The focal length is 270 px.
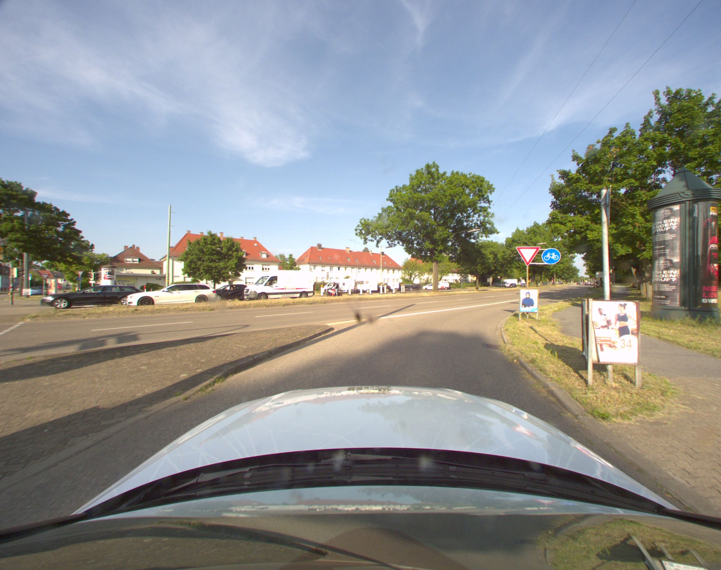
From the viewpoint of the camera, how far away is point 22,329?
8.94m

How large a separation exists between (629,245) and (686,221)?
743cm

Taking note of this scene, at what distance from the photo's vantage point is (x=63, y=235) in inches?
1415

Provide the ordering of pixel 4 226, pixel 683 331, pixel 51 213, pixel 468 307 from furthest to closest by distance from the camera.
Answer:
pixel 51 213
pixel 4 226
pixel 468 307
pixel 683 331

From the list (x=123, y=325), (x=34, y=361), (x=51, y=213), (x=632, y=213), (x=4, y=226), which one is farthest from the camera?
(x=51, y=213)

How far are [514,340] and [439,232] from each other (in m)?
22.2

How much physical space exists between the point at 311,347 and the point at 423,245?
2397 centimetres

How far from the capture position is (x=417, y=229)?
91.7 feet

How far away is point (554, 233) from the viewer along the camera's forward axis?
58.0 feet

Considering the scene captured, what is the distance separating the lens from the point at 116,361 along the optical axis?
16.2 feet

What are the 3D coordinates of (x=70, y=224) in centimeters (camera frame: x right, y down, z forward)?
(-4148, -819, 3797)

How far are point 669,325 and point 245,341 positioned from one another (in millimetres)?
12609

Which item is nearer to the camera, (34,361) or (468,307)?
(34,361)

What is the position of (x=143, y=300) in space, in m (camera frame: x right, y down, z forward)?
(-13.55, 1.02, 16.43)

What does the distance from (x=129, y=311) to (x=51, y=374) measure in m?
9.65

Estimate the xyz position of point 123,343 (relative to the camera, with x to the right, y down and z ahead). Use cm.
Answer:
(-631, 153, 702)

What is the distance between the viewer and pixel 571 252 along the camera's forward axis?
1959 cm

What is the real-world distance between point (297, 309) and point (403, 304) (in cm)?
761

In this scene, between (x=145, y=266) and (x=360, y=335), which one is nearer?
(x=360, y=335)

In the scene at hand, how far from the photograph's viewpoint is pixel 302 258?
70.1 metres

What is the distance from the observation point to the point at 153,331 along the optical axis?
8612mm

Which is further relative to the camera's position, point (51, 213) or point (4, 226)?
point (51, 213)

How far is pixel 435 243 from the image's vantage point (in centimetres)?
2988
